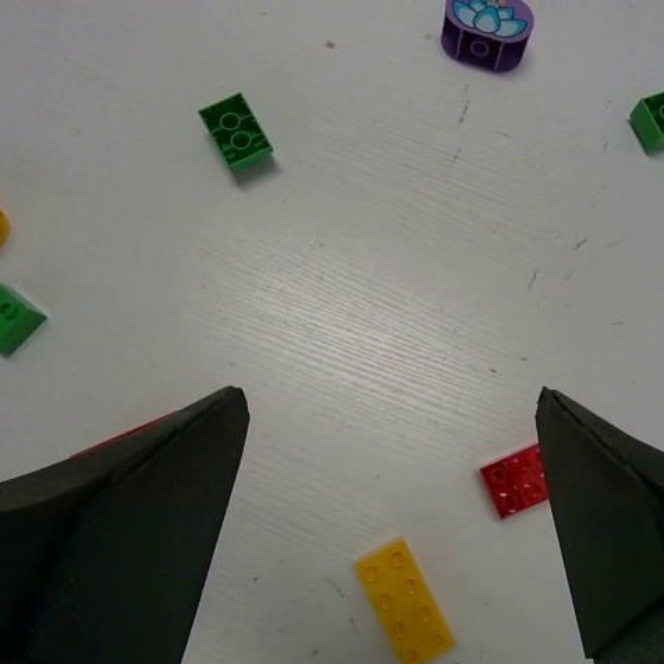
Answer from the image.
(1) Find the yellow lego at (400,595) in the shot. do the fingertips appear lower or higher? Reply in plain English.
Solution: The fingertips are higher in the shot.
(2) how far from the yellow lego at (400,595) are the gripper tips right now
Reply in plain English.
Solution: Distance is 19.8cm.
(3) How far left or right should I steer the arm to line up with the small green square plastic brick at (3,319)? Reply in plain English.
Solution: 24.2cm left or so.
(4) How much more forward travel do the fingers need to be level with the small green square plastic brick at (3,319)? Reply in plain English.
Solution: 13.2cm.
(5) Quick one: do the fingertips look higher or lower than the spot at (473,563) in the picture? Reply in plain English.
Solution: In the picture, the fingertips appear higher than the spot at (473,563).
